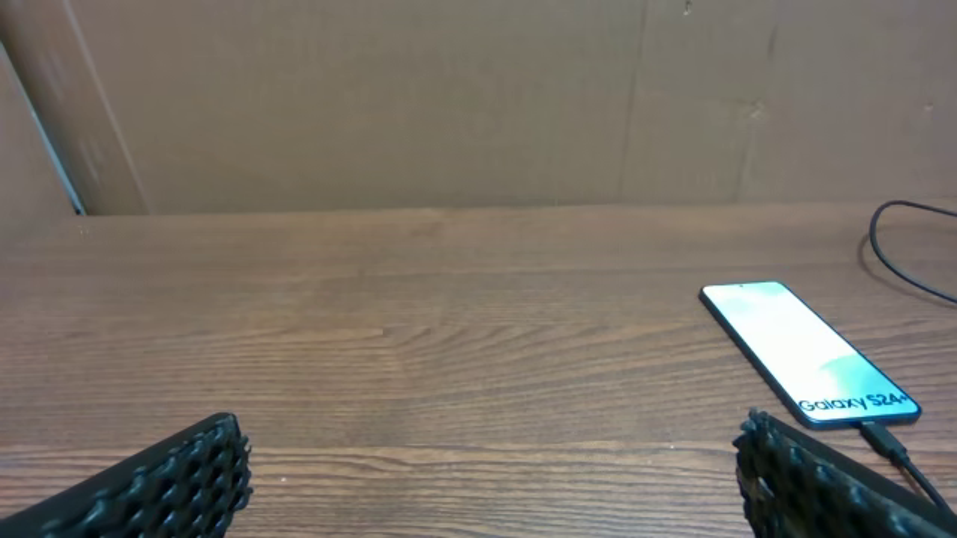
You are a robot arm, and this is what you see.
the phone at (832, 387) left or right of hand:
right
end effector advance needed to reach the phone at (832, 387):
18 centimeters
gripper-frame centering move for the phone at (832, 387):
23 centimeters right / 14 centimeters down
